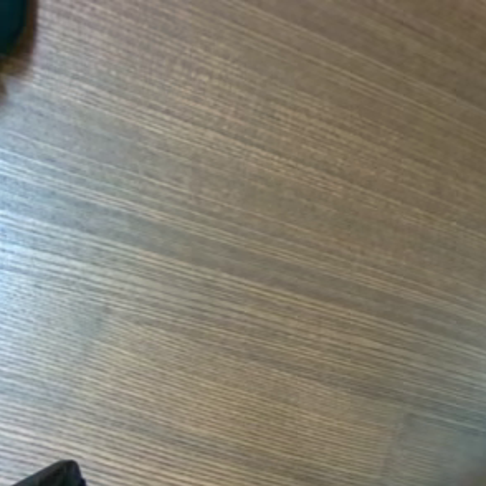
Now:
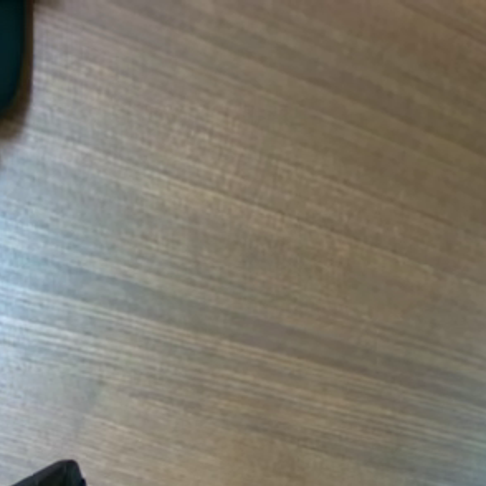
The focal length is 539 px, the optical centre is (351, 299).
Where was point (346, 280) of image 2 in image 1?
[340, 219]
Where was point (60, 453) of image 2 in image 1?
[69, 376]
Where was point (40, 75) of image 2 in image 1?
[45, 13]
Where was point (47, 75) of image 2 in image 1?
[51, 13]
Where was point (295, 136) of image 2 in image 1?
[291, 80]
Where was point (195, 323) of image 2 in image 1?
[196, 256]
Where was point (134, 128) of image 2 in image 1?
[137, 68]
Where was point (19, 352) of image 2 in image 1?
[29, 280]
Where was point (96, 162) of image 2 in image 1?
[100, 100]
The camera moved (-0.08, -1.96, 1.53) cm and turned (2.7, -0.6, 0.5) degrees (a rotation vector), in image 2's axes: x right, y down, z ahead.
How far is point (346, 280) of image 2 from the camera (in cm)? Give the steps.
Match in image 1: (340, 219)
Lens distortion: small
Without the rotation = (340, 219) rotated by (-2.7, 0.6, -0.5) degrees = (345, 245)
Shift in y = 245 - 280 = -35 px
Pixels from centre = 245 - 299 = -54 px
Depth = (focal length × move down - pixels from centre × move ahead) / shift = (539 × (-1.96) - (-54) × 1.53) / (-35) = (-1056.44 - (-82.62)) / (-35) = -973.82 / (-35) = 27.8 cm
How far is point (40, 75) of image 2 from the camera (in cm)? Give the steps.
Match in image 1: (45, 13)
Lens distortion: too large to triangulate
Depth ≈ 24.8 cm
